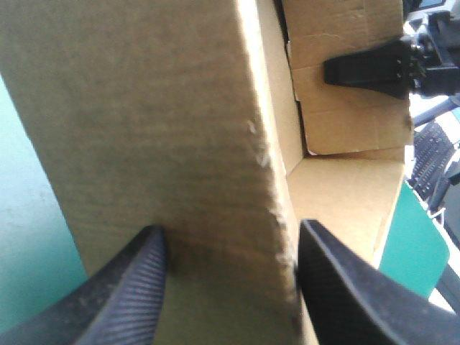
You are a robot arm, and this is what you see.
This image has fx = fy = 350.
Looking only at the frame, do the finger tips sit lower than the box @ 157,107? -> yes
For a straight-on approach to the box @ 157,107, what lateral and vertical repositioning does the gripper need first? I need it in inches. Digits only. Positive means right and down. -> (-0.8, -1.9)
